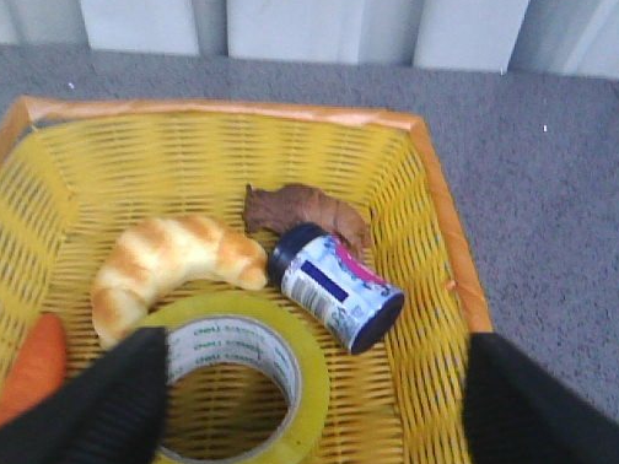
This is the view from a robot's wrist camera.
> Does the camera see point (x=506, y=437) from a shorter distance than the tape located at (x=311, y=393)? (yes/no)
yes
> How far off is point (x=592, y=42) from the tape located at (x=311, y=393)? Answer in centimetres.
47.0
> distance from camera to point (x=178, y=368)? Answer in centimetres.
34.3
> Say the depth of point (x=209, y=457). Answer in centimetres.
32.7
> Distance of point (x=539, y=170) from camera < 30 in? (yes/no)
yes
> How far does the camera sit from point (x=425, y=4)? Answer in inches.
22.2
